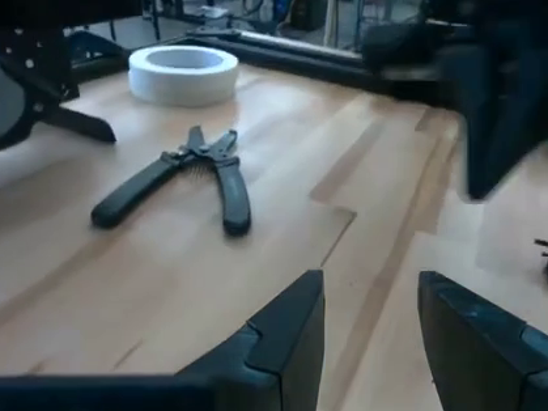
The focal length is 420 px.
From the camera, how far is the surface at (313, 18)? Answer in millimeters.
Its depth is about 4716 millimeters.
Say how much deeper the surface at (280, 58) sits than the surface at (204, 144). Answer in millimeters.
The surface at (280, 58) sits 218 millimeters further back.
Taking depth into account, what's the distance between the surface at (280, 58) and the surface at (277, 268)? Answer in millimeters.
Somewhere around 420 millimeters.
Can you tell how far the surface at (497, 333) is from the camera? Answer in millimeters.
That's 65 millimeters.
